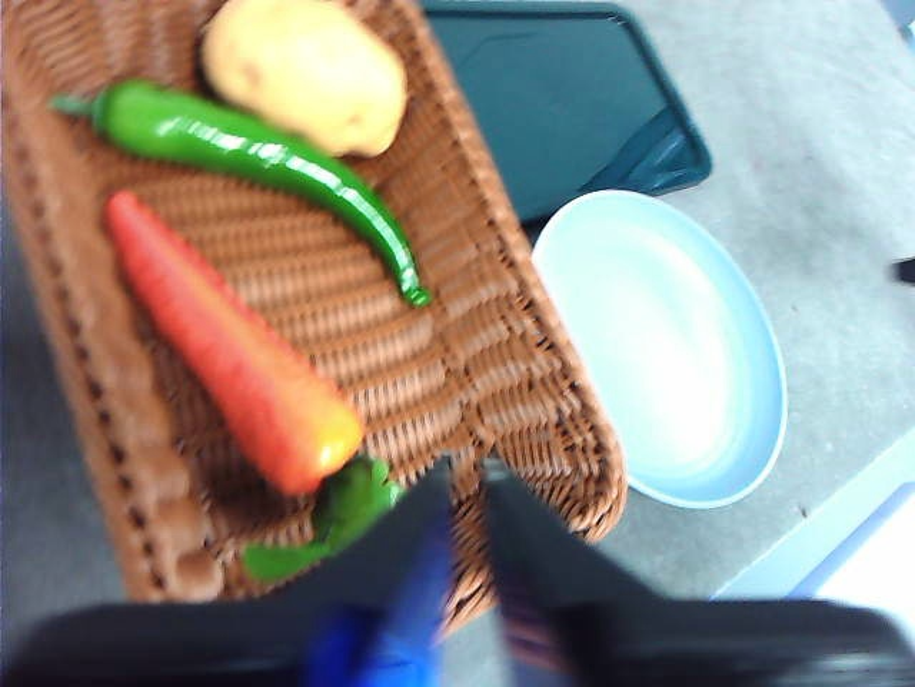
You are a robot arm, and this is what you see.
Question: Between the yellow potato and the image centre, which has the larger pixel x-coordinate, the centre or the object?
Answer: The centre.

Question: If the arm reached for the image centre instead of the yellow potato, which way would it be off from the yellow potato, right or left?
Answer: Right.

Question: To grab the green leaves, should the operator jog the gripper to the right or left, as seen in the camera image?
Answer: Left.

